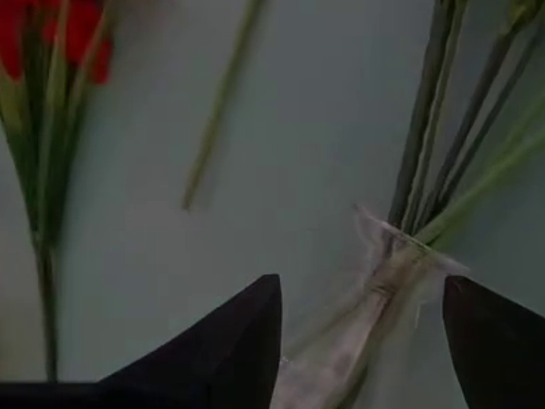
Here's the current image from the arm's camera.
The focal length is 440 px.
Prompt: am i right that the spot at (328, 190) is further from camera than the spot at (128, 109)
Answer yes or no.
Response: no

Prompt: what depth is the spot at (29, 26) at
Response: about 24.7 cm

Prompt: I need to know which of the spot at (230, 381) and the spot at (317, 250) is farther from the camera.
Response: the spot at (317, 250)

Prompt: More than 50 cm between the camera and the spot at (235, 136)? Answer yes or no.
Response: no

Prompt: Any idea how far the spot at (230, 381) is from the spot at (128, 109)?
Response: about 19.9 cm

